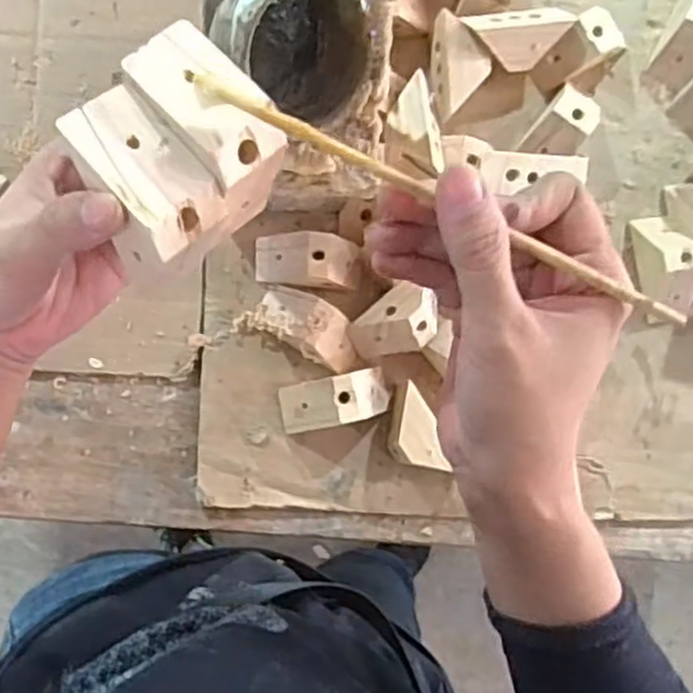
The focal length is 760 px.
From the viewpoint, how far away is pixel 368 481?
1.957 feet

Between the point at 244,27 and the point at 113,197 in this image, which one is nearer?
the point at 113,197

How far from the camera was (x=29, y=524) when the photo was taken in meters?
1.292

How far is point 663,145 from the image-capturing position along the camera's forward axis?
0.684 meters

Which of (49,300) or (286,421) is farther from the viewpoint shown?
(286,421)

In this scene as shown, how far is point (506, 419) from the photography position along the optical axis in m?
0.290

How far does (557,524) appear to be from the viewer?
30.6 centimetres

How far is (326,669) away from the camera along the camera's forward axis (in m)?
0.358

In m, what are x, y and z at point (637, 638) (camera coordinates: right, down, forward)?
(0.119, 0.122, 0.330)

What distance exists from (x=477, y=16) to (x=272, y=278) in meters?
0.260

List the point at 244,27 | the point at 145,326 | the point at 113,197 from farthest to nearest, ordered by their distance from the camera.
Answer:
the point at 145,326
the point at 244,27
the point at 113,197

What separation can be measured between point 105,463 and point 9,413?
0.691 feet

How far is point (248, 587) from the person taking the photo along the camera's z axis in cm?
45.4

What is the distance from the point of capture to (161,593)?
0.468 m

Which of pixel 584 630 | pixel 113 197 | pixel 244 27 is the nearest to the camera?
pixel 113 197

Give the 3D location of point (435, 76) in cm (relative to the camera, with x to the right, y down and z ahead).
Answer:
(6.6, -21.3, 63.4)

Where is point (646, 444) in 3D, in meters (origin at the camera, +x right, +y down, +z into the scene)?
(0.237, 0.081, 0.651)

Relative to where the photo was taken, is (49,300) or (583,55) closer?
(49,300)

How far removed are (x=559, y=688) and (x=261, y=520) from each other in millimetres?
285

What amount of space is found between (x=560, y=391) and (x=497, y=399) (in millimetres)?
22

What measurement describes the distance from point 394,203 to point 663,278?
1.373 feet

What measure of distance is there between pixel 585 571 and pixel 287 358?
322 millimetres

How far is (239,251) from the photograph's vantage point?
1.968 ft
